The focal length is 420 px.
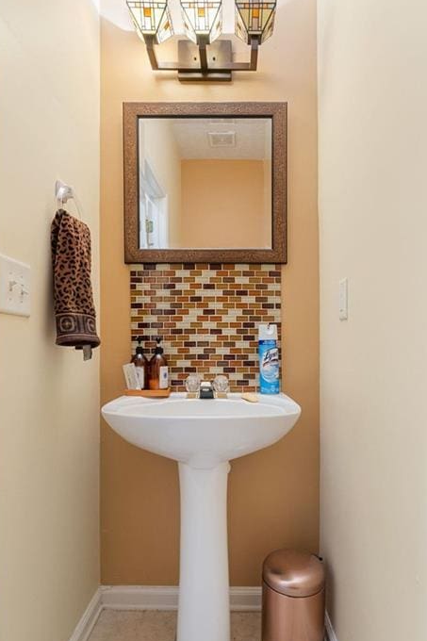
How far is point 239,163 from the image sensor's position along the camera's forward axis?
1.56 m

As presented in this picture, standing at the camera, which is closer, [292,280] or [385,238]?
[385,238]

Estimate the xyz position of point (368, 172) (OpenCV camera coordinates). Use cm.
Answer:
(37, -36, 103)

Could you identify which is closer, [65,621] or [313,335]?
[65,621]

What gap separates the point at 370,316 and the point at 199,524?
0.77m

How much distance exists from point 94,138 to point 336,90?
84 centimetres

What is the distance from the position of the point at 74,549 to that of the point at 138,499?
0.30 m

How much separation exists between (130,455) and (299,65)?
1584mm

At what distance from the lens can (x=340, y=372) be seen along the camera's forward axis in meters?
1.28

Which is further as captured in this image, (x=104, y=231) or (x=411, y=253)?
(x=104, y=231)

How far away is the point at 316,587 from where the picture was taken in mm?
1220

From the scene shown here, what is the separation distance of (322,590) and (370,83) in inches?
54.3

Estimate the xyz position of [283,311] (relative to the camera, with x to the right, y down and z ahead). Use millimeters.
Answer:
(258, -33, 1559)

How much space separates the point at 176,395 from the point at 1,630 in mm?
790

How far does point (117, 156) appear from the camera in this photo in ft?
5.18

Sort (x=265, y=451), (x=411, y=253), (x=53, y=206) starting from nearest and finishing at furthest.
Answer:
(x=411, y=253) → (x=53, y=206) → (x=265, y=451)

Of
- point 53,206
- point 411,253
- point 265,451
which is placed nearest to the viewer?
point 411,253

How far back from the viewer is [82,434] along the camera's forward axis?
4.50 feet

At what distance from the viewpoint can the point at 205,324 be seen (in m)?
1.55

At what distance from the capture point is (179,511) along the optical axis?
1.55 meters

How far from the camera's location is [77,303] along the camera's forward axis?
1.12m

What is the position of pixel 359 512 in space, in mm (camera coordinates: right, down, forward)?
(373, 491, 1078)

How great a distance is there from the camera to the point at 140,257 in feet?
5.07
